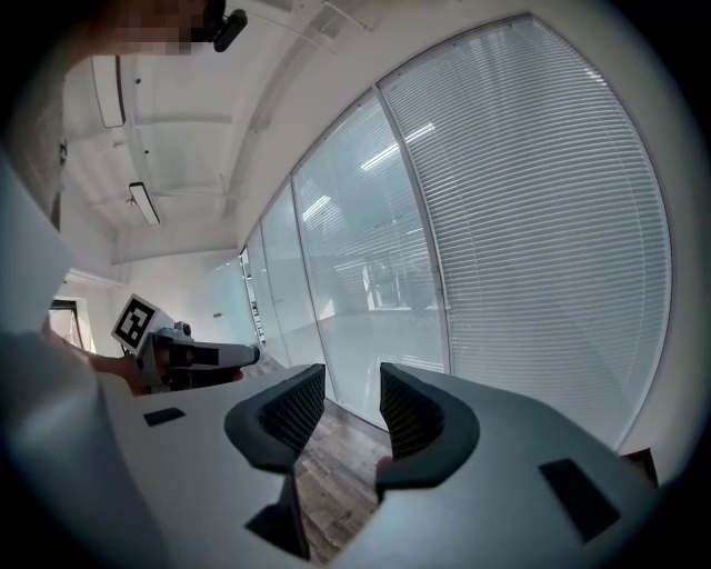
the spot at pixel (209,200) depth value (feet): 9
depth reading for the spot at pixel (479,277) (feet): 2
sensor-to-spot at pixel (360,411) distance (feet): 4
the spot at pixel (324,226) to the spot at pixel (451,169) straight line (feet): 3
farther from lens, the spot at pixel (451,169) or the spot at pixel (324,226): spot at pixel (324,226)
